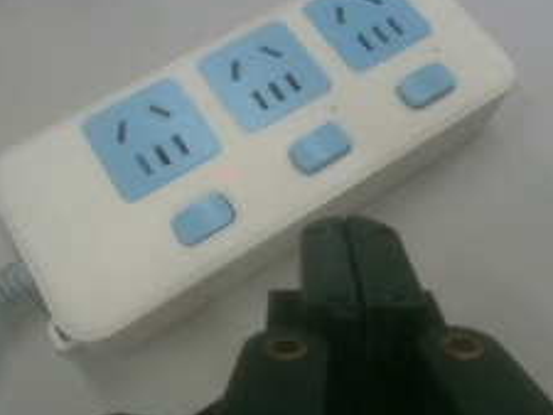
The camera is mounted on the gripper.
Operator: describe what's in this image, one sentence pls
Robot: A dark gripper points toward a white power strip with blue outlets and blue switches, lying on a plain light grey surface.
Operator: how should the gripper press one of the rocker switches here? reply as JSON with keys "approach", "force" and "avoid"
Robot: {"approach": "keep the fingers closed and push down with the tips on one end of the switch", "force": "light, just enough to tip the rocker", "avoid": "poking the tips into the socket slots"}
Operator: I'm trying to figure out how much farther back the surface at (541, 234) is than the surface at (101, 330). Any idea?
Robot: It's 1.5 in deeper.
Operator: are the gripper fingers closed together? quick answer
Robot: Yes, they're closed.
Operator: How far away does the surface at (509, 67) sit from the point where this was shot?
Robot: Somewhere near 7.0 in.
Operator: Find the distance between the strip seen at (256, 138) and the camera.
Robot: Its depth is about 6.6 in.
